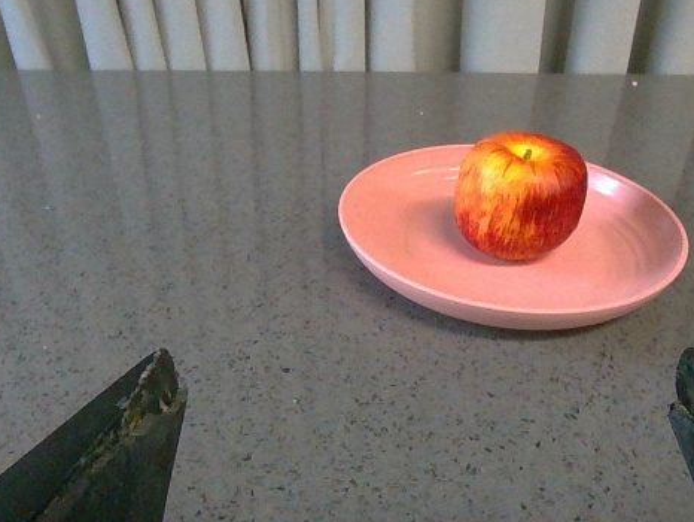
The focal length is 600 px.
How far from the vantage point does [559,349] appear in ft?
0.902

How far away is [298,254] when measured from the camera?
35.1cm

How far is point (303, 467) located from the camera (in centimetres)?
22.2

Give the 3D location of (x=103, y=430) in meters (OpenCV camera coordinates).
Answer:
(-0.031, 0.022, 0.078)

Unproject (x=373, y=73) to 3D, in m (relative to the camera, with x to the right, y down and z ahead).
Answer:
(0.031, -0.221, 0.694)

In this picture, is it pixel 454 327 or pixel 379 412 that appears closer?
pixel 379 412

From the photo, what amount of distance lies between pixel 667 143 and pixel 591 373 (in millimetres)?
338

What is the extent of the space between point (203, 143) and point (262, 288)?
231mm

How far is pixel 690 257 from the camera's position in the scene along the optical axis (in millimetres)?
344

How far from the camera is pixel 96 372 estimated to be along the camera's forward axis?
26.8 cm

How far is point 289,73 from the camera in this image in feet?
2.274

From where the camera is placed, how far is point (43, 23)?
0.695 metres

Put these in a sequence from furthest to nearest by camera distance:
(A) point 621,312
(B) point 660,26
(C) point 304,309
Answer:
(B) point 660,26
(C) point 304,309
(A) point 621,312

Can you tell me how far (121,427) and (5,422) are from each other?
0.200 metres

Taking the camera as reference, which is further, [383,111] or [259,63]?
[259,63]

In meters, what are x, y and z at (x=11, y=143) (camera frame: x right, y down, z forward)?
(-0.287, -0.100, 0.508)

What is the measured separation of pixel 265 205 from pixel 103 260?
0.361ft

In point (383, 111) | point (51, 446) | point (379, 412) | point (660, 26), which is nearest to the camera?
point (51, 446)

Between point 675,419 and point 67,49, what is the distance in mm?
787

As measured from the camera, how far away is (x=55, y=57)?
0.720m

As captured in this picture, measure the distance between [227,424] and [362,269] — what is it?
12.5 centimetres

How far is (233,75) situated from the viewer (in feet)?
2.250

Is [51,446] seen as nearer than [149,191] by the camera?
Yes
